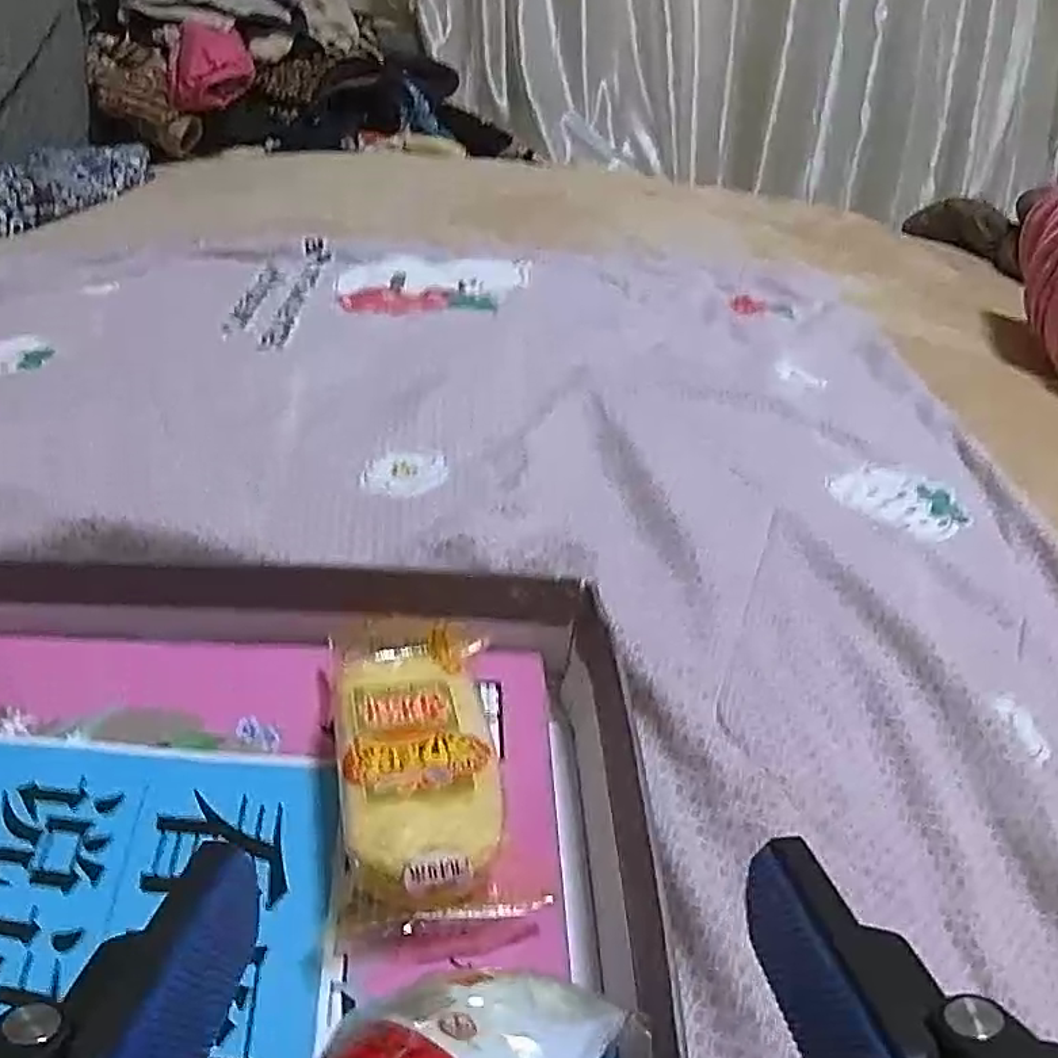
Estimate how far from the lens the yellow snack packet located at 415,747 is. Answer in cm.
~20.5 cm

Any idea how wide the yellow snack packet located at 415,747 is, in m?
~0.039 m

